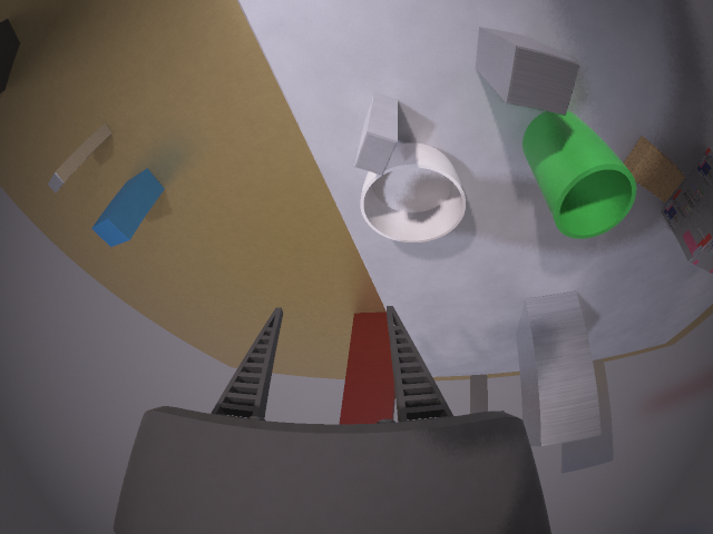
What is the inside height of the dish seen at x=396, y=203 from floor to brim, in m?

0.028

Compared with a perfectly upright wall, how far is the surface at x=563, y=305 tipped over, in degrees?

0

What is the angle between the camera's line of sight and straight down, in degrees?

55

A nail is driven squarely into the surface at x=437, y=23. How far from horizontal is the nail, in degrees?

90

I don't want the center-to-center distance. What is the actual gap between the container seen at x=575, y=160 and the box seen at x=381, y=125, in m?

0.087

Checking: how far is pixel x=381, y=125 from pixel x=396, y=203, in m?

0.097

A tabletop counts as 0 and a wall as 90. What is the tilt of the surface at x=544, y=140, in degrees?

88

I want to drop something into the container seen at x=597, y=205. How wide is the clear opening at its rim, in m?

0.050

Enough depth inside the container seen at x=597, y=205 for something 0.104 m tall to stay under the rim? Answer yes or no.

No.

